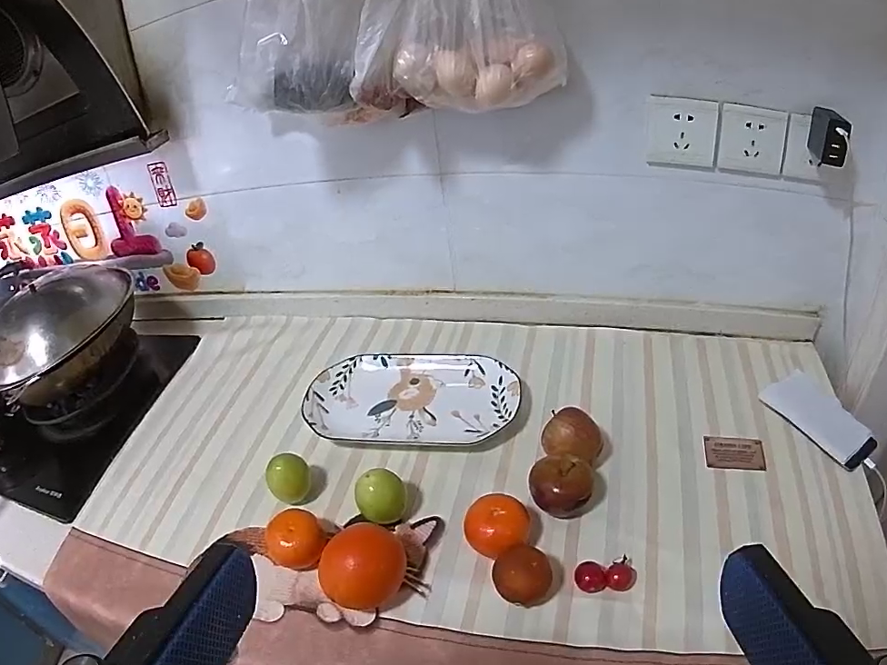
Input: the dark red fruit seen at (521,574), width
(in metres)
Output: 0.053 m
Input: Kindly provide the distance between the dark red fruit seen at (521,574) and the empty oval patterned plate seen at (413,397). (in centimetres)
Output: 30.4 cm
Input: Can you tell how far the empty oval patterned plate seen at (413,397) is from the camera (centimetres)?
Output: 71.2 cm
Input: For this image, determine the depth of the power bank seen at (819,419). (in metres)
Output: 0.622 m
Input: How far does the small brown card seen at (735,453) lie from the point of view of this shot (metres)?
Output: 0.610 m
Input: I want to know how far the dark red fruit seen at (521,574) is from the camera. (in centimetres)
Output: 47.9 cm
